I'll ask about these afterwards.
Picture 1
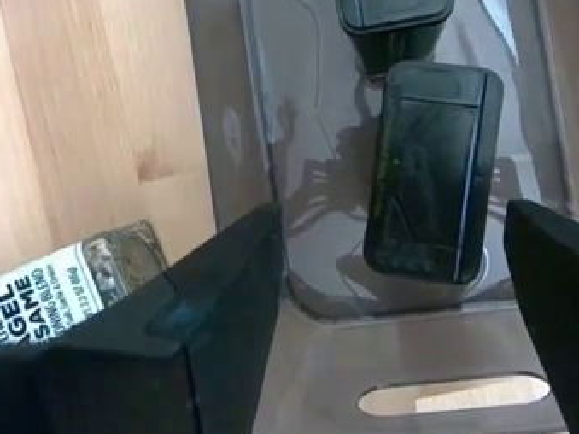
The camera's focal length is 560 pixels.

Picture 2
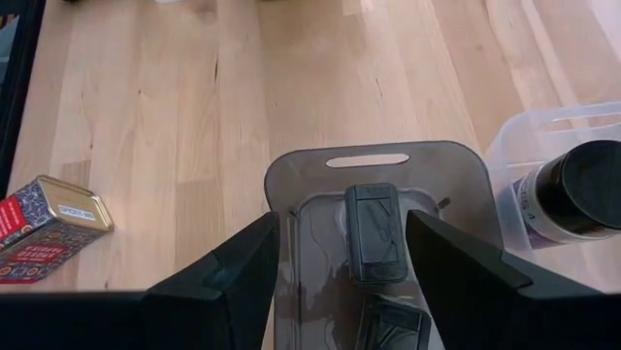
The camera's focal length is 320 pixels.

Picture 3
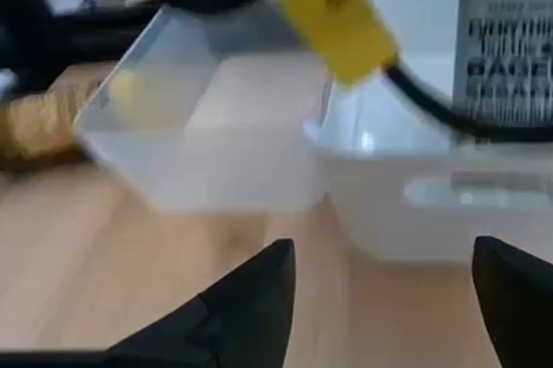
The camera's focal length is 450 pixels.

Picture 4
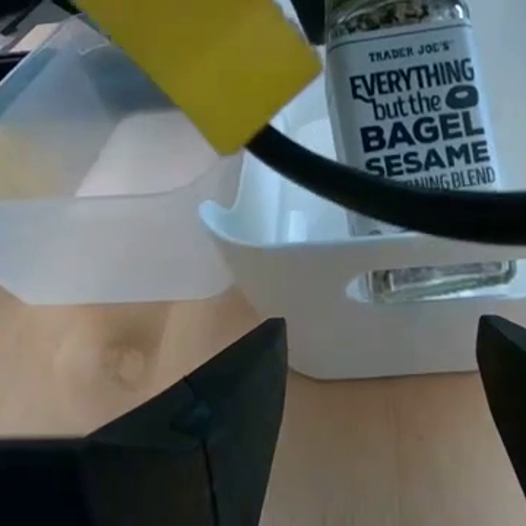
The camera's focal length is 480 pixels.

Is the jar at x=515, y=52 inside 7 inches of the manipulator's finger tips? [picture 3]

yes

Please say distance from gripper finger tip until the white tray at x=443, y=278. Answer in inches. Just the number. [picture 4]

1.5

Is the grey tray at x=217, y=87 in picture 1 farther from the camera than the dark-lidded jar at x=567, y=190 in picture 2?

yes

